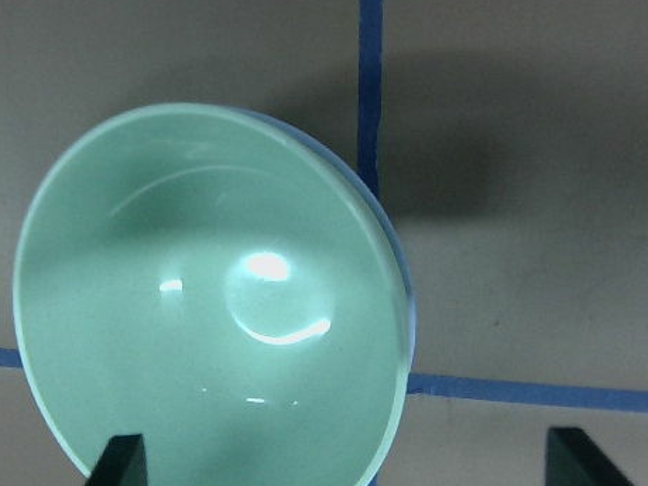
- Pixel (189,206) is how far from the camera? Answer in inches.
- 10.6 inches
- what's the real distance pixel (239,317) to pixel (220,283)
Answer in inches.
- 0.7 inches
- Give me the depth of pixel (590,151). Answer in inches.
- 11.0 inches
